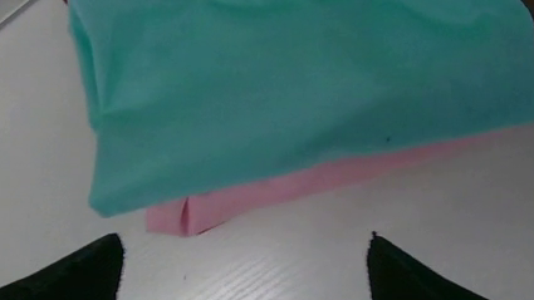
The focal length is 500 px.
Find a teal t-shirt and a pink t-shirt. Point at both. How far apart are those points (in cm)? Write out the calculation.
Teal t-shirt: pixel (289, 50), depth ≈ 21.7 cm
Pink t-shirt: pixel (264, 195), depth ≈ 26.1 cm
Offset in the image plane ≈ 6.5 cm
Depth offset = 26.1 - 21.7 = 4.4 cm
Straight-line distance = √(offset in the image plane² + depth offset²) = √(6.5² + 4.4²) = 7.8 cm
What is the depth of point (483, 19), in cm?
20.0
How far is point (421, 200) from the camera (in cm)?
30.0
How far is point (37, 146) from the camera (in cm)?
35.8
